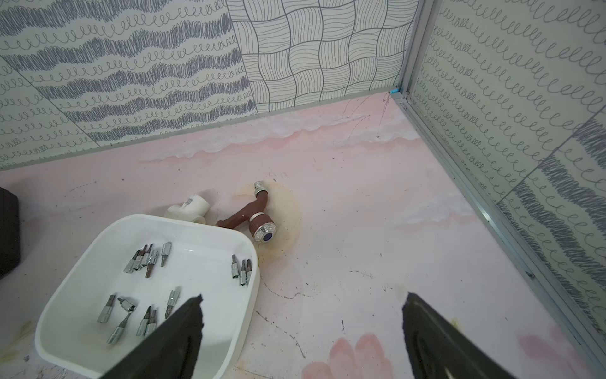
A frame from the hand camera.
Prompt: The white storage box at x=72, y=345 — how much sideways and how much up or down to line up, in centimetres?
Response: left 27.6; down 18.9

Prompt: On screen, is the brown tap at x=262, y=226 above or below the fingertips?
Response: above

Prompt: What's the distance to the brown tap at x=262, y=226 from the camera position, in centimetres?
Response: 31.6

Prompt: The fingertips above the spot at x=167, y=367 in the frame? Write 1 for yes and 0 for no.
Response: 1

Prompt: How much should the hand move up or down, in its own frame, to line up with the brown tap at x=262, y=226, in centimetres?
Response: down 10.5

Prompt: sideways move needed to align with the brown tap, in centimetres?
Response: left 5.9

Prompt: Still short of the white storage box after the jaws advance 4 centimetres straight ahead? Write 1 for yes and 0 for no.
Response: 1

